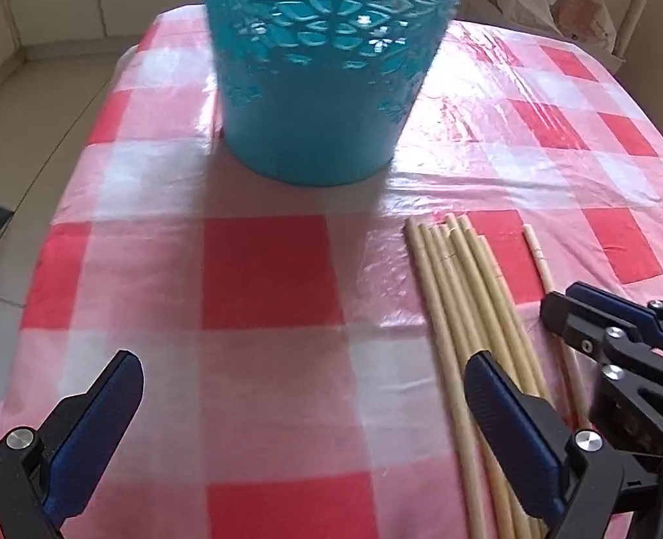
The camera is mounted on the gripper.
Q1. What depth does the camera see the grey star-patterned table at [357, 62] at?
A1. Not in this picture.

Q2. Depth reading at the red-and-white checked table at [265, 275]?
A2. 0.166 m.

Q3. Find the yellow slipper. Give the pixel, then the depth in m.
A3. Not found.

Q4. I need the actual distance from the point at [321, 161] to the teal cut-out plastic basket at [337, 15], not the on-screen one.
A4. 0.076 m.

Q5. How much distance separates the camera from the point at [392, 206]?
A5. 0.198 m.

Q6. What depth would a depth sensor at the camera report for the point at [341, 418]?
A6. 0.138 m.

